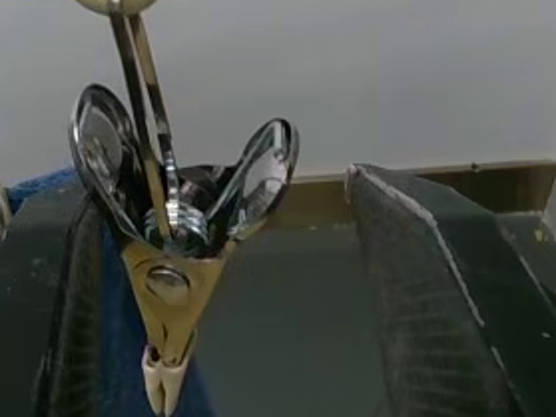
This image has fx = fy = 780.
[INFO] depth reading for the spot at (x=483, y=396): 7 centimetres.
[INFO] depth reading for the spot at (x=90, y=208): 9 centimetres.
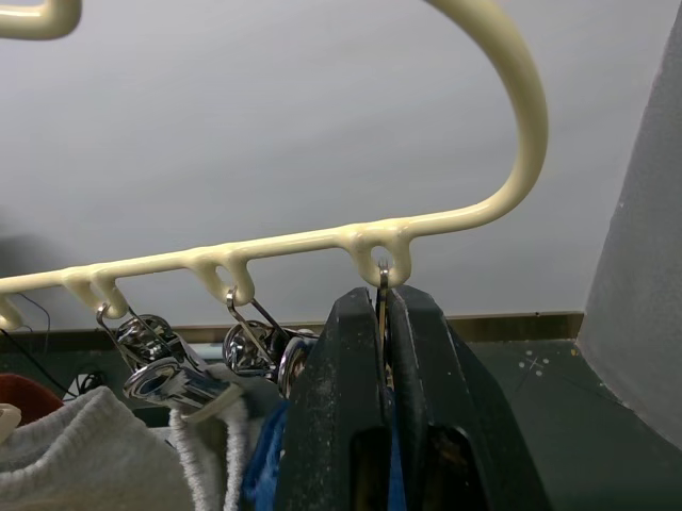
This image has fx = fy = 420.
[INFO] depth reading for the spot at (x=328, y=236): 10 centimetres.
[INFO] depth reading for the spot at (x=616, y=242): 82 centimetres.
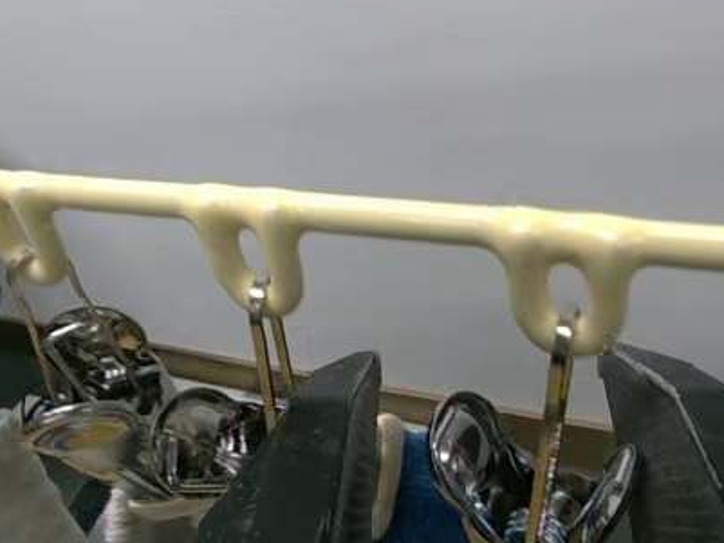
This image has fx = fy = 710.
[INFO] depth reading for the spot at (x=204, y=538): 7 centimetres.
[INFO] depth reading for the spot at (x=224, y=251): 11 centimetres.
